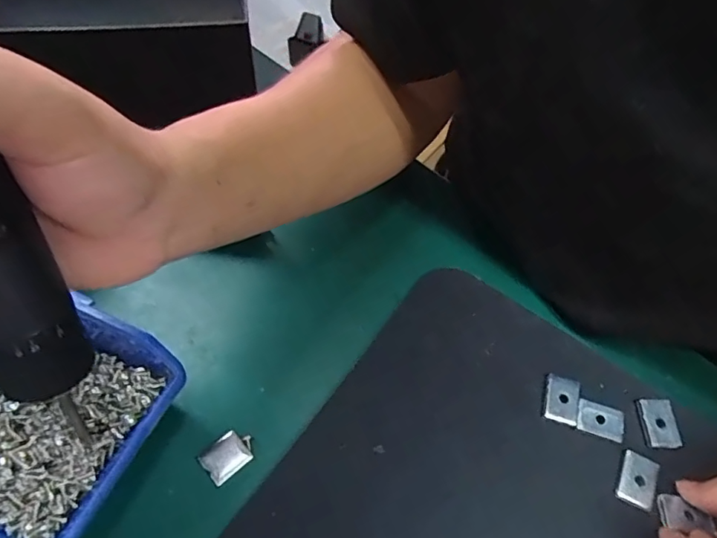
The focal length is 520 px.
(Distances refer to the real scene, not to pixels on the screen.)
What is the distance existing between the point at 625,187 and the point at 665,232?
0.031 metres

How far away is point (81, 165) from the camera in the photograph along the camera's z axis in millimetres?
161

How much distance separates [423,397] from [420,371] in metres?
0.016

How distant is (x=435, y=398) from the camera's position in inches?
12.41

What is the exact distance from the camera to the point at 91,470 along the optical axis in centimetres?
25.4

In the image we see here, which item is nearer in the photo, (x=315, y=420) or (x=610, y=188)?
(x=610, y=188)

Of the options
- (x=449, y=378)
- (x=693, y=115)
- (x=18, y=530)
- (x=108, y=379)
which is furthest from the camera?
(x=449, y=378)

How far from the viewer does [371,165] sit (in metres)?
0.307

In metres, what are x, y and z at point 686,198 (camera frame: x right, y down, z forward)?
(0.144, -0.031, 0.222)

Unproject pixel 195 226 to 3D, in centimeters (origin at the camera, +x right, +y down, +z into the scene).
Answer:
(-6.7, -1.7, 21.8)

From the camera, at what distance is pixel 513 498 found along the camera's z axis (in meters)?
0.287

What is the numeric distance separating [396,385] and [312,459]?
6.6 cm

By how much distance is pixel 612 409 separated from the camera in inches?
12.19

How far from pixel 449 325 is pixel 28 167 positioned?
24.9 cm

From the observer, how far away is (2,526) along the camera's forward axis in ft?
0.791

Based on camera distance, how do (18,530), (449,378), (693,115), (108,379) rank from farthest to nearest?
1. (449,378)
2. (108,379)
3. (18,530)
4. (693,115)

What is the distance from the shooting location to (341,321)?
1.107ft

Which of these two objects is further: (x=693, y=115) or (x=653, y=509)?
(x=653, y=509)

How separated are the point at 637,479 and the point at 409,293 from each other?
17.4 cm

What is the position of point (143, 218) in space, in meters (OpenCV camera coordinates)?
(-0.077, -0.018, 0.192)

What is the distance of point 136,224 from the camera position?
19.1cm

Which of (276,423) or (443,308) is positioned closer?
(276,423)

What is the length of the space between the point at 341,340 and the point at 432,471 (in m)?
0.096
